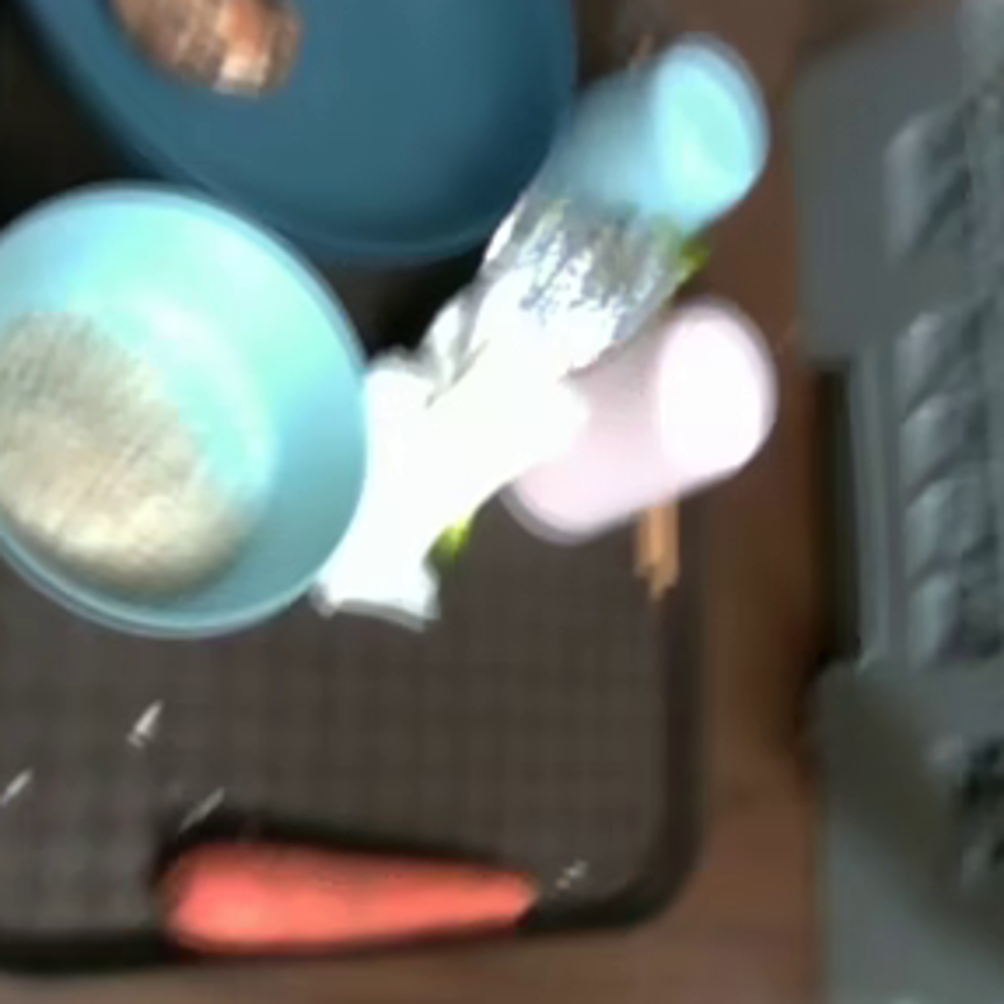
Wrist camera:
Quick one: depth of the large dark blue bowl near [379, 155]? Tell me briefly.
Answer: It's roughly 40.6 cm from the lens.
I'm about to grab the orange carrot. How wide is it? Tell me briefly.
Answer: I'd say 2.7 cm.
what depth is the orange carrot at
Tell me briefly.
Answer: 32.5 cm from the camera.
the depth at the small pale blue bowl near [138, 257]? Tell me briefly.
Answer: About 31.9 cm from the camera.
